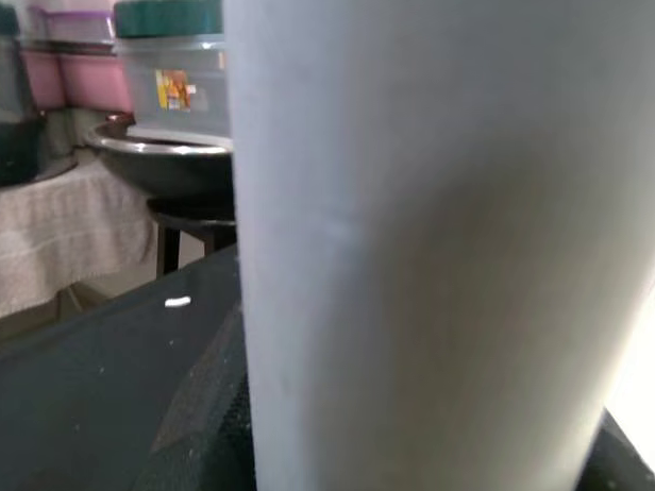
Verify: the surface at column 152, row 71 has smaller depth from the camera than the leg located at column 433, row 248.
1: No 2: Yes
1: No

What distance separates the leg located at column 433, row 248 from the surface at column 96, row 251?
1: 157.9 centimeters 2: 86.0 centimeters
2: 86.0 centimeters

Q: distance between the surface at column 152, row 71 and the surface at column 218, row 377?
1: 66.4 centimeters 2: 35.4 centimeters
1: 66.4 centimeters

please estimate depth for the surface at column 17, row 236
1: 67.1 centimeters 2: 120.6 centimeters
1: 67.1 centimeters

